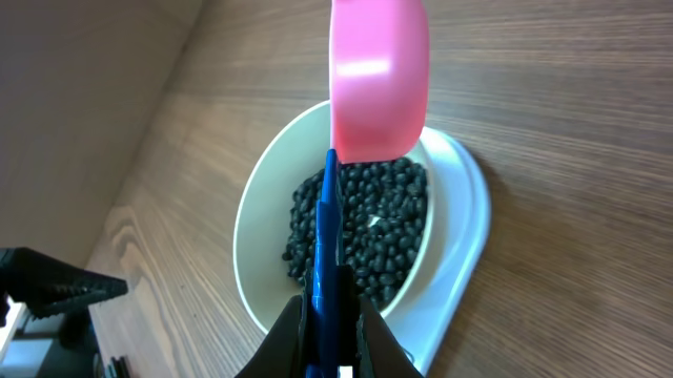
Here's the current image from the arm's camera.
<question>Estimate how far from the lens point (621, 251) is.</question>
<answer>19.6 centimetres</answer>
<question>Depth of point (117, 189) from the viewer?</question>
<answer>83.1 centimetres</answer>
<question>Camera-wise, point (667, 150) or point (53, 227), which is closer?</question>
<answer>point (667, 150)</answer>
